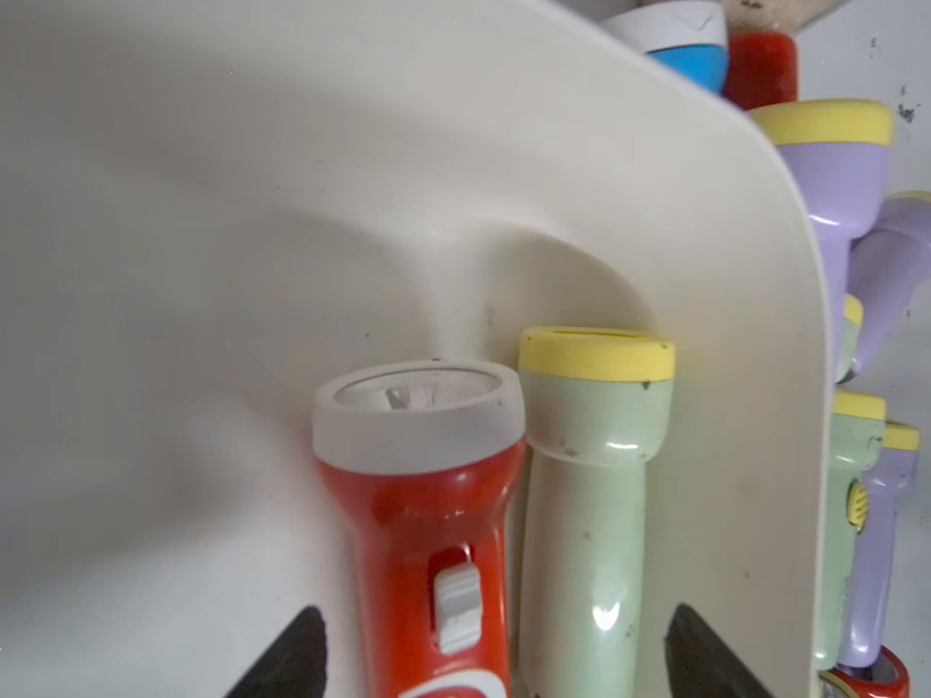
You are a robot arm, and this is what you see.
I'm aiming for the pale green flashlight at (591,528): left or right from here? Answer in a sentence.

The side of the gripper that the pale green flashlight at (591,528) is on is the right.

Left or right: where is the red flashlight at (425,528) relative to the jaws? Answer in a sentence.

The red flashlight at (425,528) is positioned to the gripper's left.

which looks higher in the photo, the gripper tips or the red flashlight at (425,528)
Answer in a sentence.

In the photo, the red flashlight at (425,528) appears higher than the gripper tips.

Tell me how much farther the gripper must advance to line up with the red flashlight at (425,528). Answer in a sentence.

The along-axis distance from the fingertips to the red flashlight at (425,528) works out to 1 cm.

